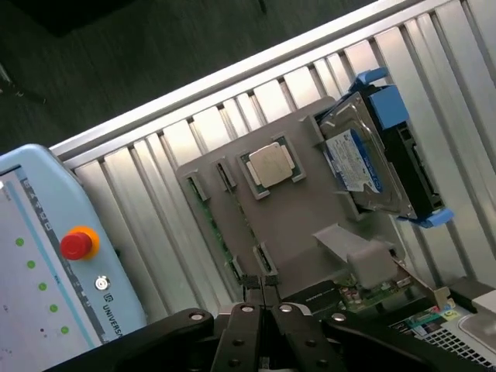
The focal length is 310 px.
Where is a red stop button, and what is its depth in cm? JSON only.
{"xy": [76, 244], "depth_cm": 31.5}
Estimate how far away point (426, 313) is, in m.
0.35
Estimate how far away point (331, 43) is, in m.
0.37
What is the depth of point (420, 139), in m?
0.37
